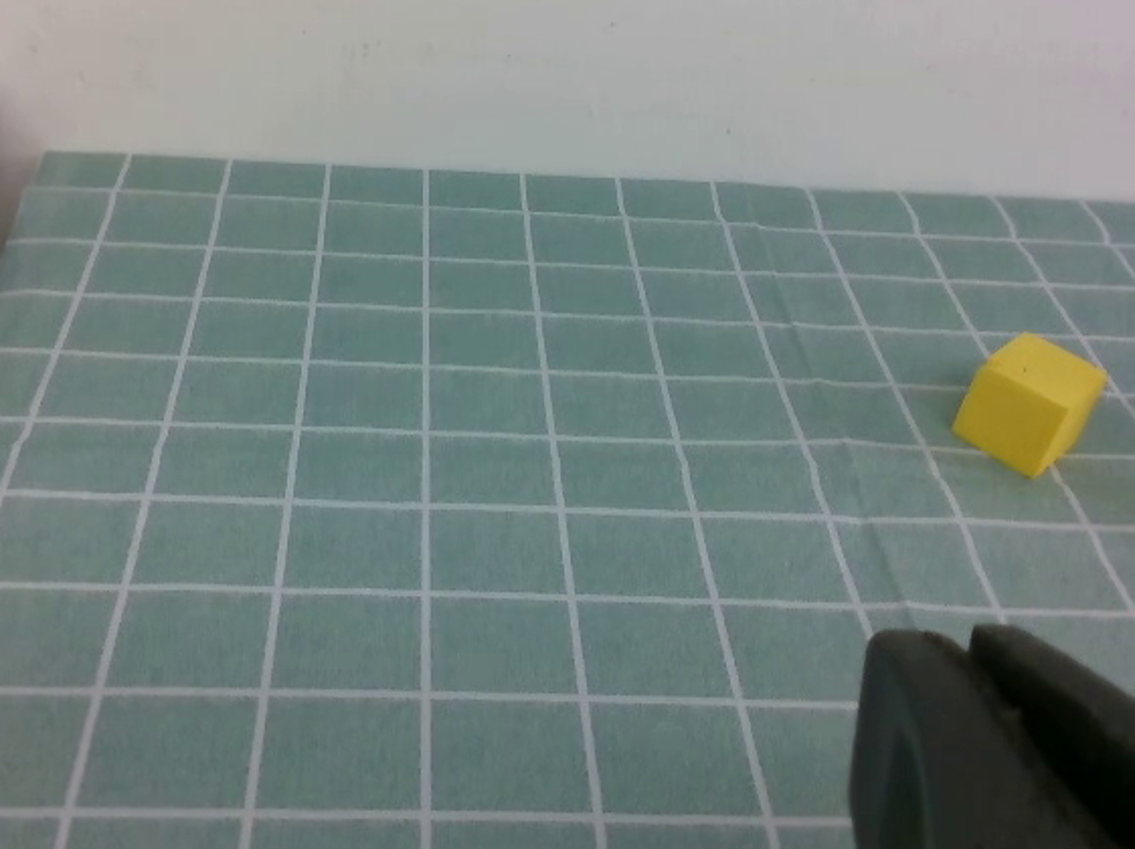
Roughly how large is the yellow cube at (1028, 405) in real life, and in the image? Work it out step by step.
Physical size ≈ 4.8 cm
Opposite edges: (1000, 459), (1058, 348)
Apparent size = √((1058 - 1000)² + (459 - 348)²) = 125 px
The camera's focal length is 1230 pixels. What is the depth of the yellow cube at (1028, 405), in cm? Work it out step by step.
Depth = focal length · physical size / apparent size = 1230 · 4.8 / 125 = 47.2 cm
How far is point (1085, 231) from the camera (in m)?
0.639
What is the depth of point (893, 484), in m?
0.466
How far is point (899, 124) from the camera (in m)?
0.636
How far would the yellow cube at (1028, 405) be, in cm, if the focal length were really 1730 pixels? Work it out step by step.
Depth = focal length · physical size / apparent size = 1730 · 4.8 / 125 = 66.4 cm
